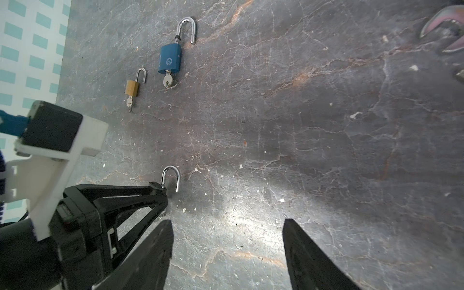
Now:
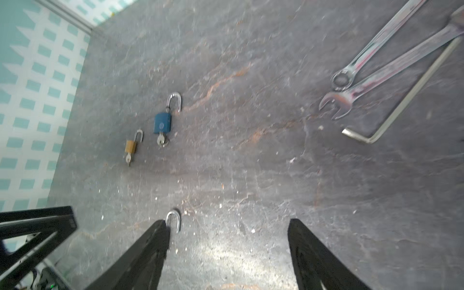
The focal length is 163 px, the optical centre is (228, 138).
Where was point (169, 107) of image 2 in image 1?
[179, 38]
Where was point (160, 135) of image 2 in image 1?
[167, 74]
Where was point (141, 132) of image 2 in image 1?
[143, 70]
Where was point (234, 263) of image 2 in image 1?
[253, 232]
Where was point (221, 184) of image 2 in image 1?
[243, 140]
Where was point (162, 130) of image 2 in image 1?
[169, 67]
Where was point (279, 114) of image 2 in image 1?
[343, 47]
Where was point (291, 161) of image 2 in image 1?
[353, 116]
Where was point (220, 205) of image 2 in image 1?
[240, 165]
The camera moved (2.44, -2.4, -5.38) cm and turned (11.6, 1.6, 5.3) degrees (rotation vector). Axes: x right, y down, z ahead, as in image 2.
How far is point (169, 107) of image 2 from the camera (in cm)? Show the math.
Match in image 1: (179, 38)
Lens distortion: small, but non-square pixels can throw off triangulation
Estimated depth ≈ 31.6 cm
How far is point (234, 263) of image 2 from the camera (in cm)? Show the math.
Match in image 1: (253, 232)
Lens distortion: small, but non-square pixels can throw off triangulation
Estimated depth ≈ 20.5 cm
